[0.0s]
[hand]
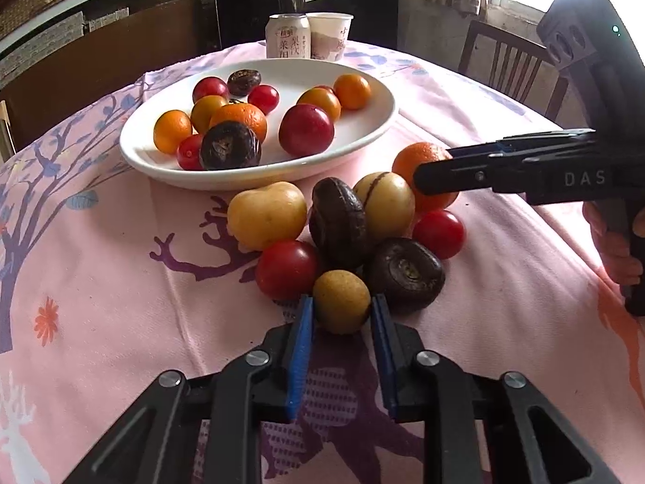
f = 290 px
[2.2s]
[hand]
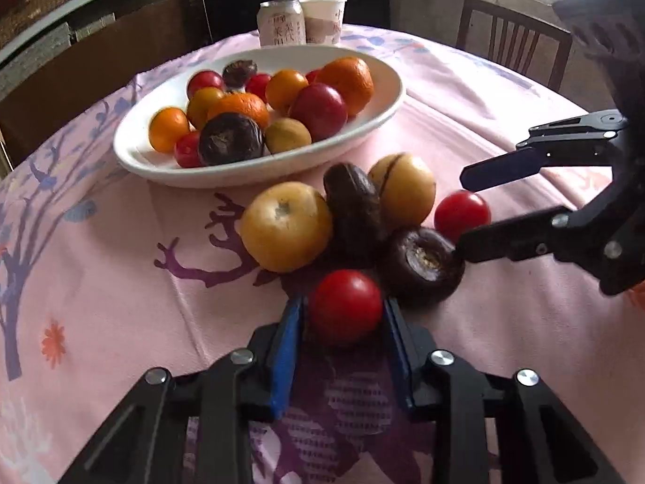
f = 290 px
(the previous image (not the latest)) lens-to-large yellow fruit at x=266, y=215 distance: 13.3 centimeters
